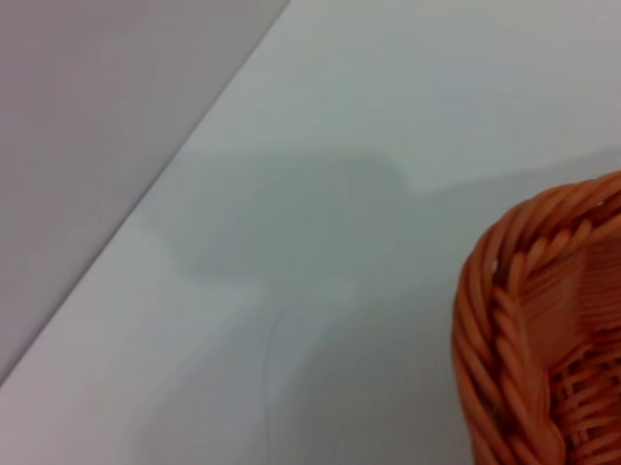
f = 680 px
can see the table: Y
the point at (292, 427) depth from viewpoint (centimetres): 27.7
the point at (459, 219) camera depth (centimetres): 28.2
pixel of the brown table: brown table not found
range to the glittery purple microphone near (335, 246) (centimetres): glittery purple microphone not visible
